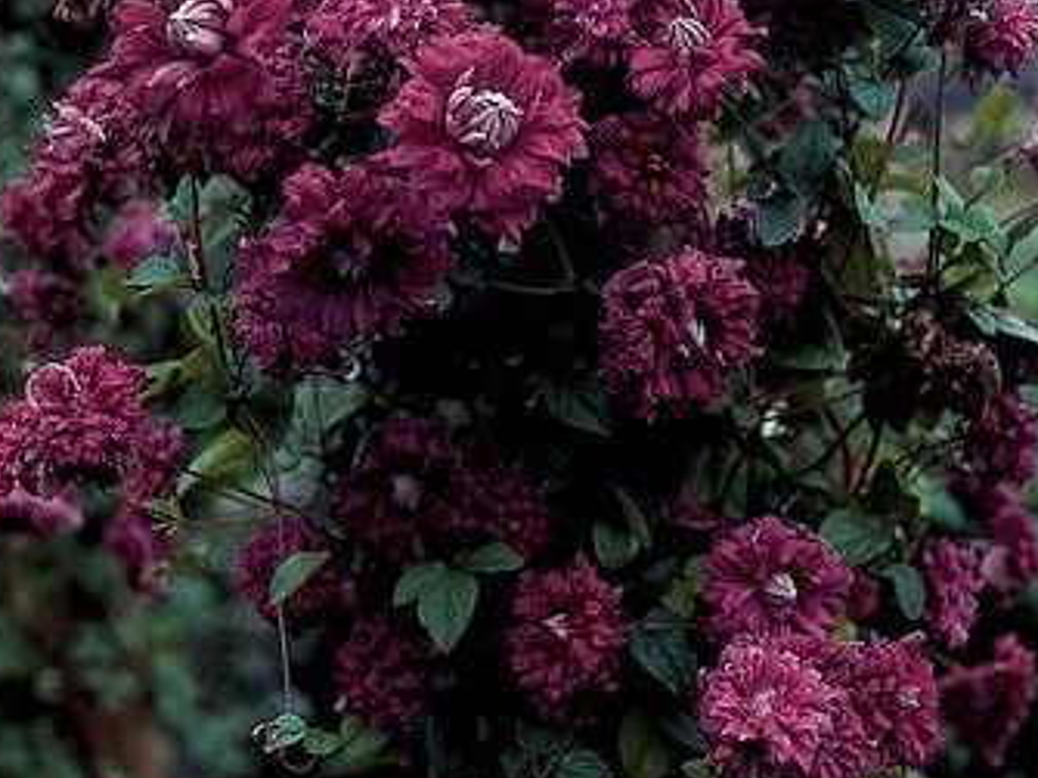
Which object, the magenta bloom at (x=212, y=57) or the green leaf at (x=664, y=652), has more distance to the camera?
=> The green leaf
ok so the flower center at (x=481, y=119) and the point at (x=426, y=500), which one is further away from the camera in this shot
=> The point at (x=426, y=500)
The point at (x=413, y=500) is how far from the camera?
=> 947 mm
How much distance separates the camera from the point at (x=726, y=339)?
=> 903 mm
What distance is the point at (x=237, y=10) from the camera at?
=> 820 mm
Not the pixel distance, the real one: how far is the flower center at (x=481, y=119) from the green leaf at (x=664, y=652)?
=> 228 mm
